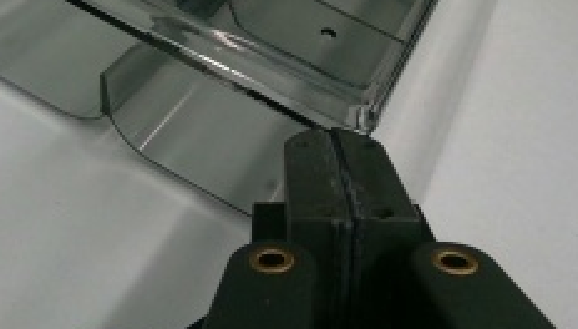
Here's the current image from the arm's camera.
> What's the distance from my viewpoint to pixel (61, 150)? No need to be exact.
I'd estimate 15 centimeters.
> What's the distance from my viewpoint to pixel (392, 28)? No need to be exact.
I'd estimate 20 centimeters.
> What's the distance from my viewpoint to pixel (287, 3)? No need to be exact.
I'd estimate 20 centimeters.
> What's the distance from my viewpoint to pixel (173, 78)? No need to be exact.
I'd estimate 12 centimeters.
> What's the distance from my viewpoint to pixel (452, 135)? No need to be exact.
I'd estimate 18 centimeters.
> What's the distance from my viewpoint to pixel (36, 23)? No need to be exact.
I'd estimate 13 centimeters.
